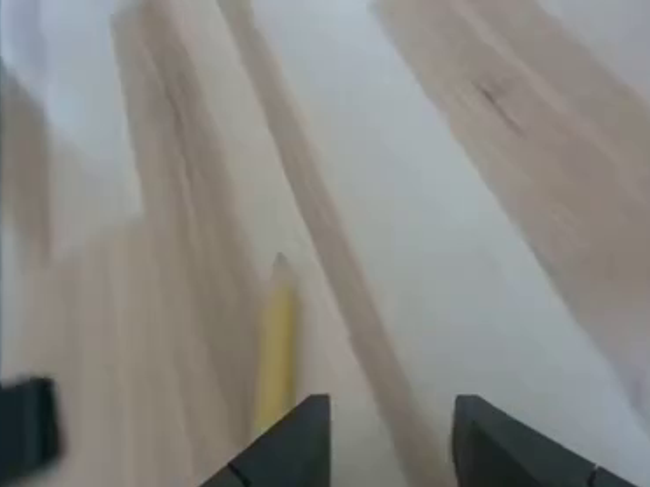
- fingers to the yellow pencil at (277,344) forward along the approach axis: 1 in
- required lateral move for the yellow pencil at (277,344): left
